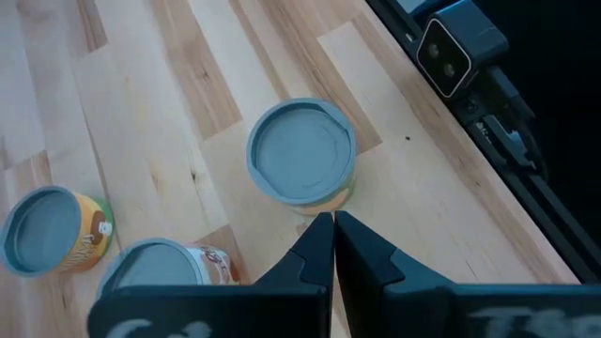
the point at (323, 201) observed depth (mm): 169
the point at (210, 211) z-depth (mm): 235
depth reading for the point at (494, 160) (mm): 209
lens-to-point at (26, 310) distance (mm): 238
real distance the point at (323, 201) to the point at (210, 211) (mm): 106
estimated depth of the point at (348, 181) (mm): 175
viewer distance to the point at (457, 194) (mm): 208
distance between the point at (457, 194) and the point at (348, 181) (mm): 87
